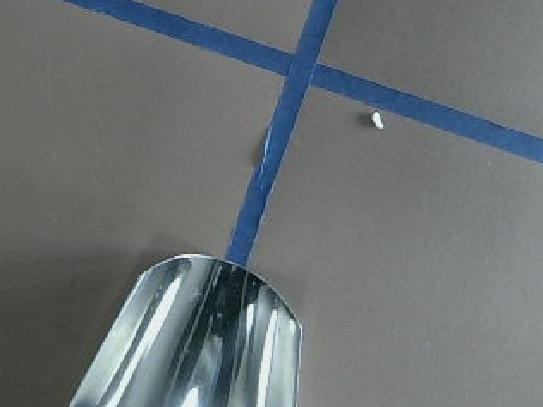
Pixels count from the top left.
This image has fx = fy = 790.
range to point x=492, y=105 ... 14.0 inches.
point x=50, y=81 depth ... 13.1 inches.
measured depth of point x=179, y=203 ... 13.5 inches.
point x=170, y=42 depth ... 13.3 inches.
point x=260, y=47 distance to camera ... 13.5 inches.
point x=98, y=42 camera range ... 13.2 inches.
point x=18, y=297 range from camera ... 13.2 inches.
